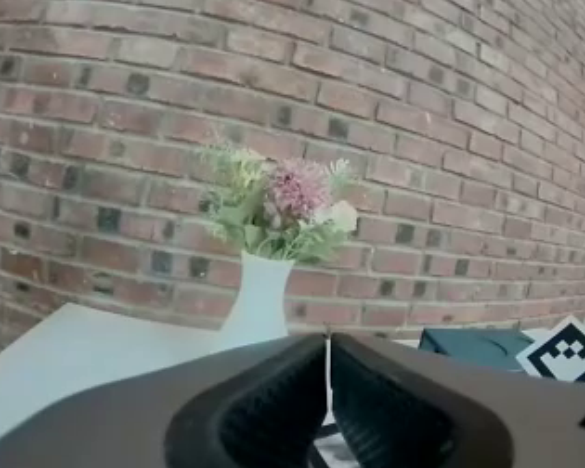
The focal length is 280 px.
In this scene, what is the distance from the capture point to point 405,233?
1.843 ft

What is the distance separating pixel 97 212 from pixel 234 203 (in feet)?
1.086

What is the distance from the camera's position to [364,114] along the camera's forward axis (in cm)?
49.8

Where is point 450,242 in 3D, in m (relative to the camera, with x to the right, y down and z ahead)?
(0.362, 0.026, 0.588)

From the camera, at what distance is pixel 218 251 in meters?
0.503

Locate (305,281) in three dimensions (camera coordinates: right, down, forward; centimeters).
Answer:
(2.4, 9.2, 54.1)

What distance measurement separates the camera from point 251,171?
30.2 centimetres

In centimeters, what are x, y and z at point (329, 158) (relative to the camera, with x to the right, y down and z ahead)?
(6.8, -14.0, 50.5)

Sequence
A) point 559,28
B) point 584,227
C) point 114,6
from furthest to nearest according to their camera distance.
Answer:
point 584,227, point 559,28, point 114,6

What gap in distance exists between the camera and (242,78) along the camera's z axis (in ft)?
1.479

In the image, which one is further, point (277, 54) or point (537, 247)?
point (537, 247)

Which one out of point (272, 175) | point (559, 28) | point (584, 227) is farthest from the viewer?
point (584, 227)

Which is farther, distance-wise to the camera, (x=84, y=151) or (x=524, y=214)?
(x=524, y=214)

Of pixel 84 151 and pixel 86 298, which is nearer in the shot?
pixel 84 151

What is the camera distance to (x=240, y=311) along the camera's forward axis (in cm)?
31.7

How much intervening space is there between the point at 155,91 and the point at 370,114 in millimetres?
401

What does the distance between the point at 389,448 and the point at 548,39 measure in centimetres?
112.9

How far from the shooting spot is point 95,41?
0.393m

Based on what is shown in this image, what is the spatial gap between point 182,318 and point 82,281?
201 mm

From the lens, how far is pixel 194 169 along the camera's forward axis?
0.470 metres

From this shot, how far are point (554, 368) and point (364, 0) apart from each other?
0.672 meters

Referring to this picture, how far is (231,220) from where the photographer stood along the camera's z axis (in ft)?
0.952

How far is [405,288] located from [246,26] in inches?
24.57
